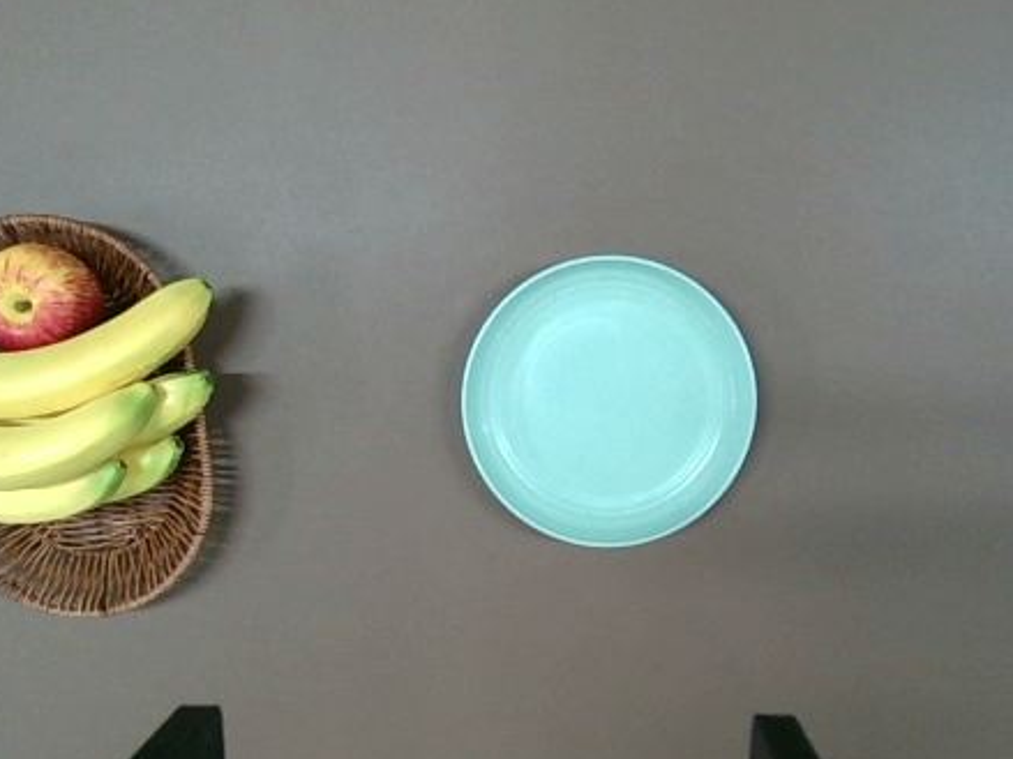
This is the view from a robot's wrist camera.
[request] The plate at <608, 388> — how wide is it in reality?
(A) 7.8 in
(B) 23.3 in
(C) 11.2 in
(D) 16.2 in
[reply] A
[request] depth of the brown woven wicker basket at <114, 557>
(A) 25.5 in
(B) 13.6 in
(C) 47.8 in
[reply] A
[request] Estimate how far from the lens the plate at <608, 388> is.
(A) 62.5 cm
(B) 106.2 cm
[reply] A
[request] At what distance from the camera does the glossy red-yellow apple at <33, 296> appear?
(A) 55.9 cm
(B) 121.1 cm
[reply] A
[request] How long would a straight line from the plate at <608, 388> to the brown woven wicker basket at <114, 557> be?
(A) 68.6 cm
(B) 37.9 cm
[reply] B
